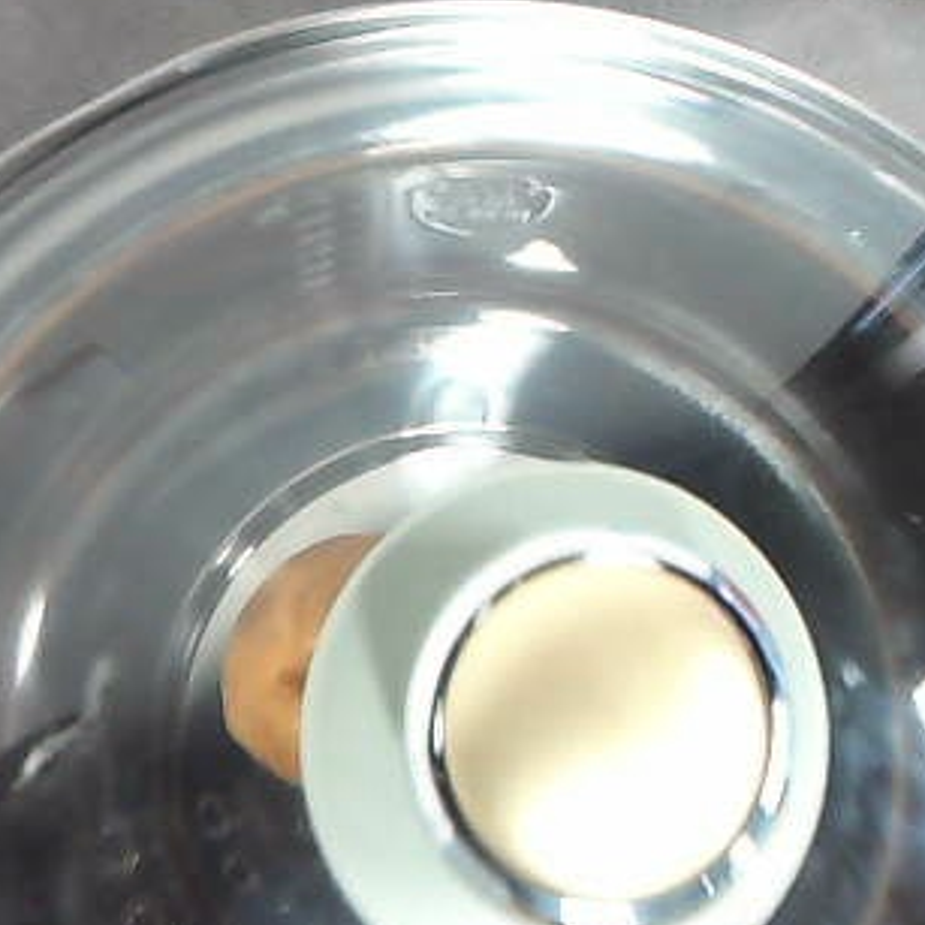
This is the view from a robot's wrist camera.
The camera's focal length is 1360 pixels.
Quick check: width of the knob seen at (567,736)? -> 3.9 cm
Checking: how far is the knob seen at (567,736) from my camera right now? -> 15.8 cm
